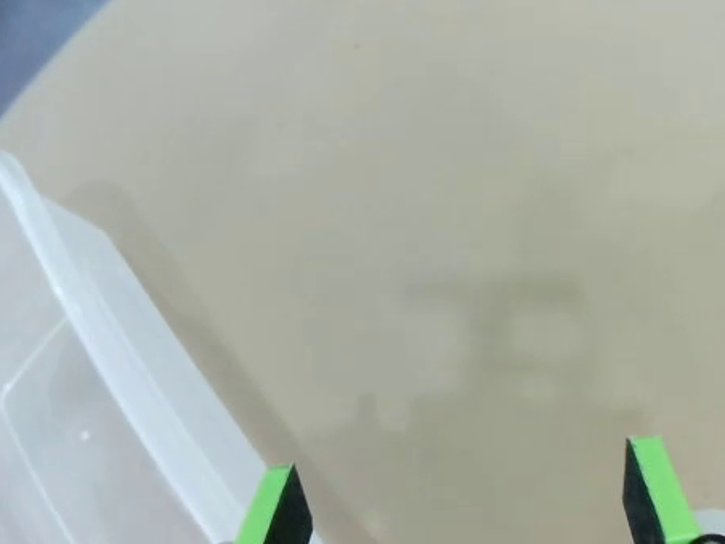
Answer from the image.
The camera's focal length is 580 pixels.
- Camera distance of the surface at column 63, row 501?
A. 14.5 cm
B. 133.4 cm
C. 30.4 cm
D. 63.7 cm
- C. 30.4 cm
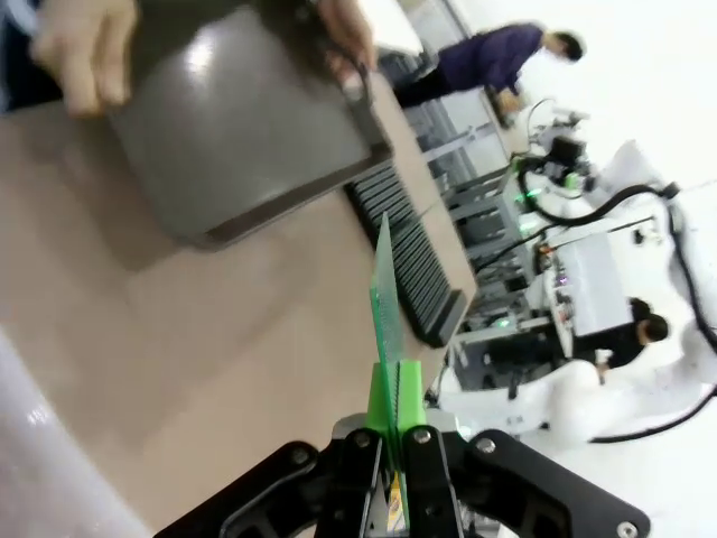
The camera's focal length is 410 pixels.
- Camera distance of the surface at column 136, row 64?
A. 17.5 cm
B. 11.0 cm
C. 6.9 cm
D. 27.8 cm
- D. 27.8 cm
